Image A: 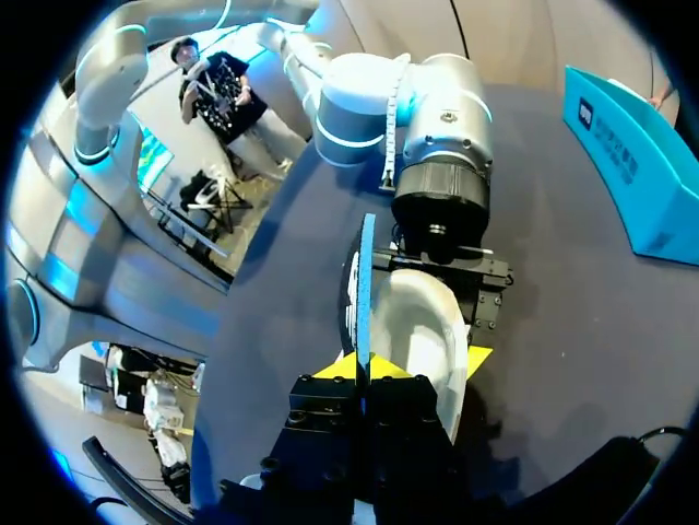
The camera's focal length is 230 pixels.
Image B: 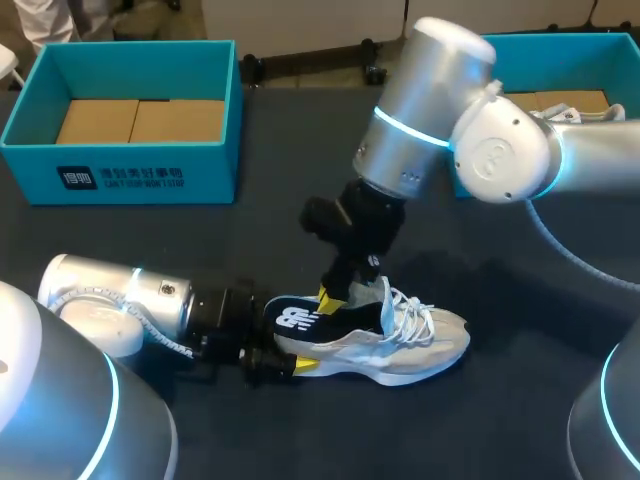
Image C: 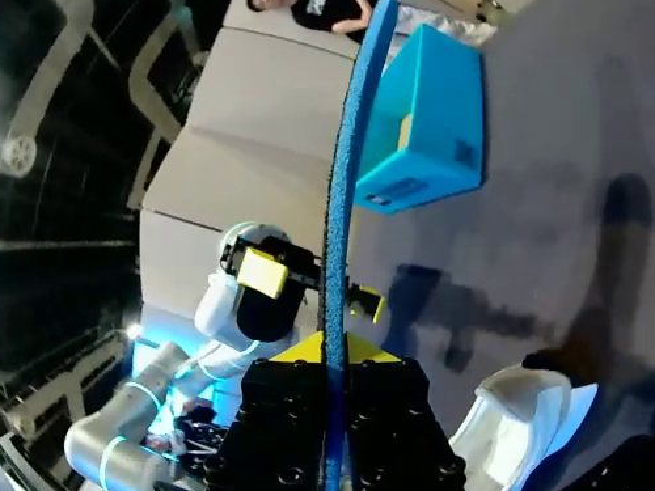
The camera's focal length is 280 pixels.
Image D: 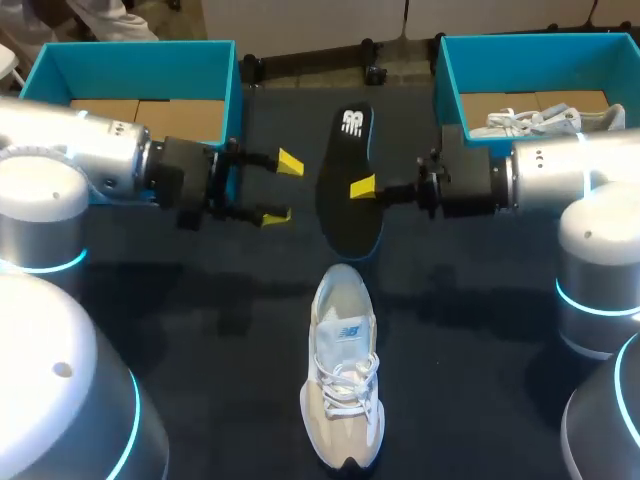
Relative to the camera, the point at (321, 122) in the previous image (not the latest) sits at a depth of 1788 millimetres.
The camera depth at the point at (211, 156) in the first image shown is 2094 millimetres.
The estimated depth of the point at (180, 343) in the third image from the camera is 1743 millimetres.
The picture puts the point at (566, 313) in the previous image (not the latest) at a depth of 191 millimetres.
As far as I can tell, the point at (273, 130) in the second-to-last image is 1765 millimetres from the camera.
